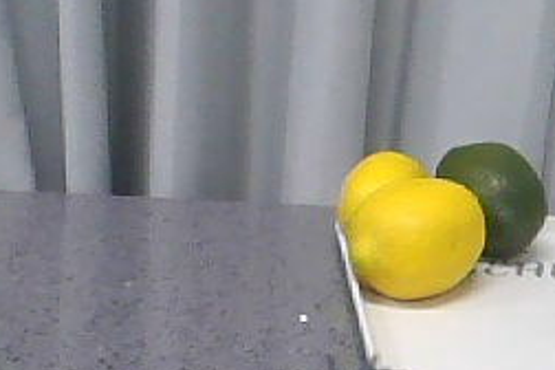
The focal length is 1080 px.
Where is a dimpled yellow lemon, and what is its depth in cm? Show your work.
Location: (417, 232)
Edge pixels: (349, 248), (484, 229)
Span in the image = sqrt((484 - 349)**2 + (248 - 229)**2) = 136 px
Real span ~ 7.4 cm
Distance = focal length * real span / span in the image = 1080 * 7.4 / 136 = 58.8 cm
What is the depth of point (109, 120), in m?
0.754
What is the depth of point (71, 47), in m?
0.718
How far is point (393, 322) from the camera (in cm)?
54.6
